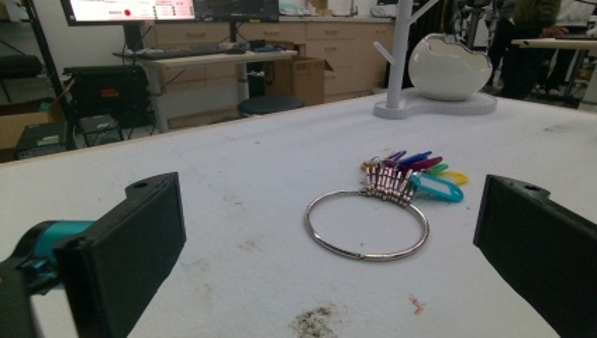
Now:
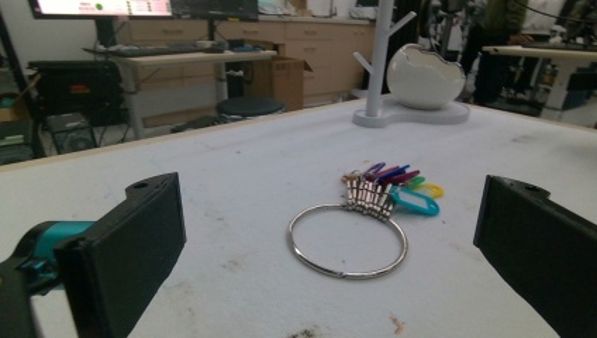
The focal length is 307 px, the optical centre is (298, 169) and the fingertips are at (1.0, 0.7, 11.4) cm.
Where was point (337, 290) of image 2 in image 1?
[354, 271]
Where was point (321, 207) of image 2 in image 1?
[339, 193]
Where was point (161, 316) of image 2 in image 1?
[178, 290]
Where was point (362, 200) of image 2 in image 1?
[382, 186]
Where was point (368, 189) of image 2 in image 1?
[387, 175]
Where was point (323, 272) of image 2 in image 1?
[340, 254]
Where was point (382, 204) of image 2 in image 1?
[402, 190]
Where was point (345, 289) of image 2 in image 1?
[363, 270]
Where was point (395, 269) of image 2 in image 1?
[415, 252]
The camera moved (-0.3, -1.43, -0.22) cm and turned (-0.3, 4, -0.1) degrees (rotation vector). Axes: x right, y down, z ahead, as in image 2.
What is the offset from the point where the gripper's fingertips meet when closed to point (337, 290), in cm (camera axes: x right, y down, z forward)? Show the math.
Same point in image 1: (354, 271)
Lens distortion: small
Corrected for the turn = (354, 271) rotated by (0.3, -4, 0.1) degrees = (332, 268)
Shift in y = 268 − 290 = -22 px
Pixels from centre = 268 − 169 = 99 px
Depth = (focal length × move down − pixels from centre × move ahead) ÷ shift = (307 × (-1.43) − 99 × (-0.22)) ÷ (-22) = (-439.01 − (-21.78)) ÷ (-22) = -417.23 ÷ (-22) = 19.0 cm
Right of the camera = (x − centre x) × depth ÷ focal length = (337 − 298) × 19.0 ÷ 307 = 2.4 cm
Down from the camera = (y − centre y) × depth ÷ focal length = (290 − 169) × 19.0 ÷ 307 = 7.5 cm
Offset = (right, down, depth) − fingertips = (2.4, 7.5, 19.0) − (1.0, 0.7, 11.4) = (1.4, 6.8, 7.6) cm
If I closed now, would that point be between the fingertips? no
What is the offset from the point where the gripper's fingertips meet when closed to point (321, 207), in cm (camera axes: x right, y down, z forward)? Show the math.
Same point in image 1: (339, 193)
Lens distortion: small
Corrected for the turn = (339, 193) rotated by (0.3, -4, 0.1) degrees = (317, 191)
Shift in y = 191 − 207 = -16 px
Pixels from centre = 191 − 169 = 22 px
Depth = (focal length × move down − pixels from centre × move ahead) ÷ shift = (307 × (-1.43) − 22 × (-0.22)) ÷ (-16) = (-439.01 − (-4.84)) ÷ (-16) = -434.17 ÷ (-16) = 27.1 cm
Right of the camera = (x − centre x) × depth ÷ focal length = (321 − 298) × 27.1 ÷ 307 = 2.0 cm
Down from the camera = (y − centre y) × depth ÷ focal length = (207 − 169) × 27.1 ÷ 307 = 3.4 cm
Offset = (right, down, depth) − fingertips = (2.0, 3.4, 27.1) − (1.0, 0.7, 11.4) = (1.0, 2.7, 15.7) cm
If I closed now, would that point be between the fingertips? no
